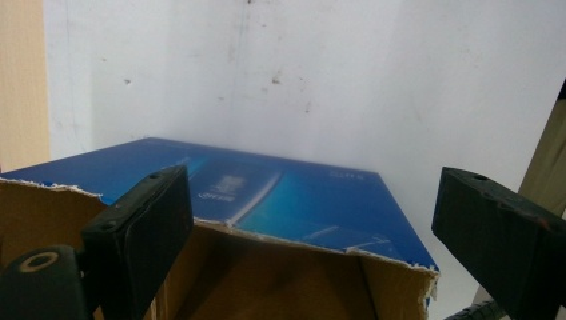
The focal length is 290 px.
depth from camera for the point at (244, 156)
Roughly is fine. Around 28 cm.
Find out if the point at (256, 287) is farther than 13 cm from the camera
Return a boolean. True
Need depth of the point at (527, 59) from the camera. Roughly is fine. Around 26 cm.
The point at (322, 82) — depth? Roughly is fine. Around 28 cm.
